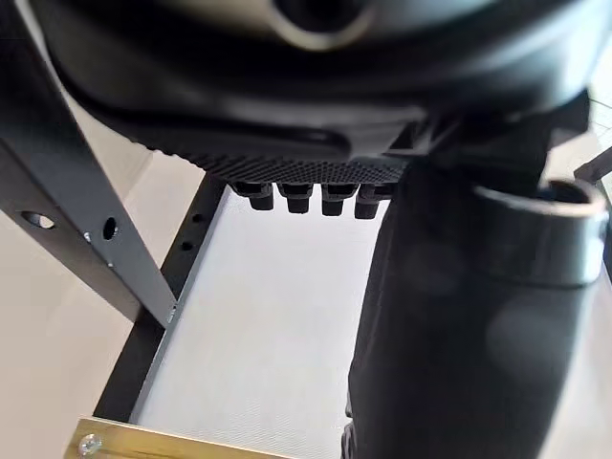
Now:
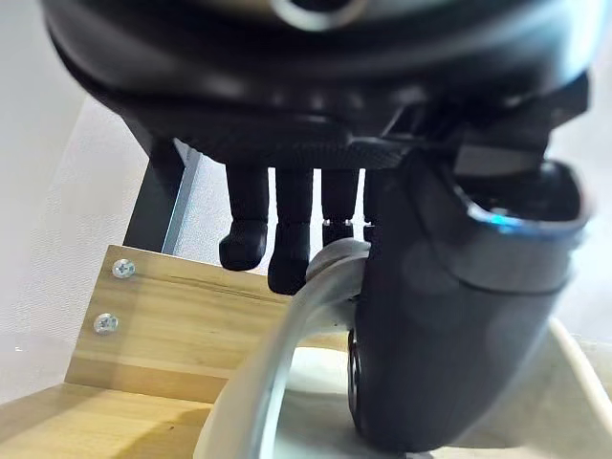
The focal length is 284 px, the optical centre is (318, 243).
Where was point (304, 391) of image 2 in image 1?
out of view
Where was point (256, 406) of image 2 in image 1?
out of view
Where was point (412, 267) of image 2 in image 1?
on the gripper
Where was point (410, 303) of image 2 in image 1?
on the gripper
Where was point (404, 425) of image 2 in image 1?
out of view
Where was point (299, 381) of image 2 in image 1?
out of view
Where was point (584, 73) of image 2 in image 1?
on the gripper
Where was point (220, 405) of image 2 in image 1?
out of view
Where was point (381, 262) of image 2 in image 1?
on the gripper
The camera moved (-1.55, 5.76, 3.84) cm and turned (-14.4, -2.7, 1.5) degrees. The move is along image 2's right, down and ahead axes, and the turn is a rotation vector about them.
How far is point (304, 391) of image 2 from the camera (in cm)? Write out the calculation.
Same point in image 1: out of view, so can't triangulate
Estimated depth ≈ 14.1 cm
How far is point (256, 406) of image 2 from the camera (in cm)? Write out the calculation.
Same point in image 1: out of view, so can't triangulate
Estimated depth ≈ 6.6 cm
